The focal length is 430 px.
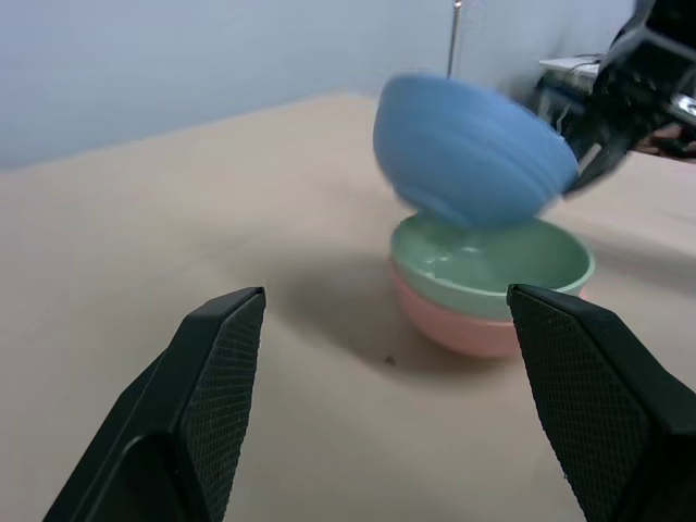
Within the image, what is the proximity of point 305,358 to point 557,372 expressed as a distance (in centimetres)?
22.7

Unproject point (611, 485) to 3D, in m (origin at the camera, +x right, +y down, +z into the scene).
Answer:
(0.039, 0.033, 0.063)

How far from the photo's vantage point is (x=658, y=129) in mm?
290

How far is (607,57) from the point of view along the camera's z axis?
305mm

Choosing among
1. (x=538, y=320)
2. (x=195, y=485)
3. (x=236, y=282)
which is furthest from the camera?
(x=236, y=282)

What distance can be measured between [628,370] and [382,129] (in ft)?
0.756

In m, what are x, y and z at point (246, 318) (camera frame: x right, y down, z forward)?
(-0.021, 0.011, 0.087)

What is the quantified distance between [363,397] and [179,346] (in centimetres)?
20.8

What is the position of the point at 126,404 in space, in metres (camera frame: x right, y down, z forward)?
(-0.031, 0.020, 0.060)

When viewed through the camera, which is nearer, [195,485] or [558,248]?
[195,485]

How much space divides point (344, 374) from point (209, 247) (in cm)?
21.0

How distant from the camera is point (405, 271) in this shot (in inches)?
10.54

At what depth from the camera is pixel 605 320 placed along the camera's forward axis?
73 millimetres

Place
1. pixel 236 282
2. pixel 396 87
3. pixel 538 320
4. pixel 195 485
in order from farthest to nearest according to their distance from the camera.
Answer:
pixel 236 282, pixel 396 87, pixel 538 320, pixel 195 485

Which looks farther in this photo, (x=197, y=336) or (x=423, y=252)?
(x=423, y=252)

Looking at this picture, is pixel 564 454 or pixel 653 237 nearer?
pixel 564 454

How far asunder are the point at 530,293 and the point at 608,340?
25 mm

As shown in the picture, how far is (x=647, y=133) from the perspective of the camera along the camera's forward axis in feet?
0.958

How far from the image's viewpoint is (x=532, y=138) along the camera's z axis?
24.0cm

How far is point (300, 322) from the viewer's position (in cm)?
32.2

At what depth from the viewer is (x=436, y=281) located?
0.813 ft

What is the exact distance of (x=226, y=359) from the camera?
0.074 m

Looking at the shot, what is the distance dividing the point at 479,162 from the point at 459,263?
100 mm
